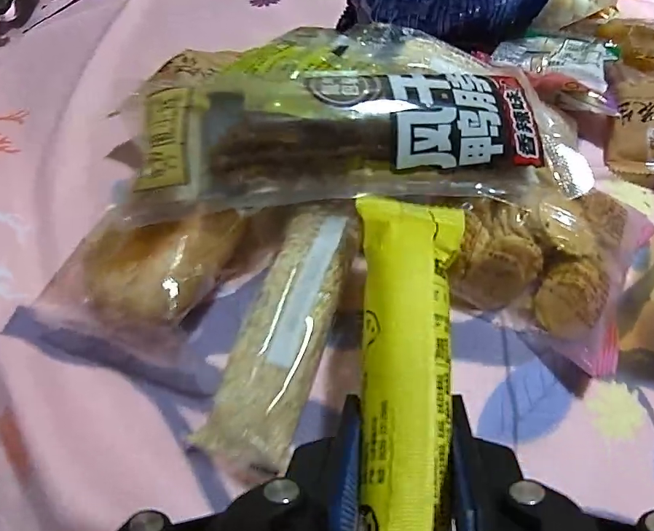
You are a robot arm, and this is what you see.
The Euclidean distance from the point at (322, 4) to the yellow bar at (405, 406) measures 0.304 metres.
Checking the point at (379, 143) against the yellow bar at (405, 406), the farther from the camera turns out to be the point at (379, 143).
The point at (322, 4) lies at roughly 0.297 metres from the camera.
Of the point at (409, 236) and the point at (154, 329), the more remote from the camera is the point at (154, 329).
